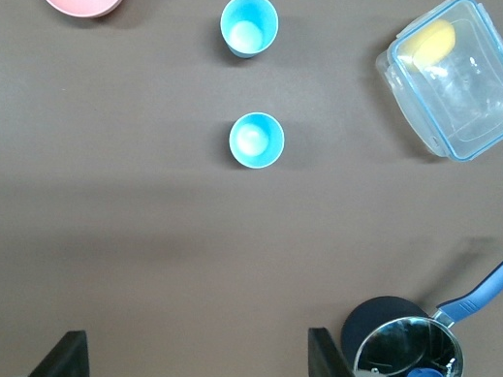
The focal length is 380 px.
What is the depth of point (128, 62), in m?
0.58
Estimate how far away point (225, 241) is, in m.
0.63
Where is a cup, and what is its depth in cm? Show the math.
Location: (248, 21)
Edges: (224, 37), (274, 10)
Size in the image = √((274 - 224)² + (37 - 10)²) = 57 px
Actual size ≈ 8.3 cm
Distance from the camera = focal length × actual size / size in the image = 380 × 8.3 / 57 = 55.3 cm
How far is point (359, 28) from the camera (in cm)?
57.4
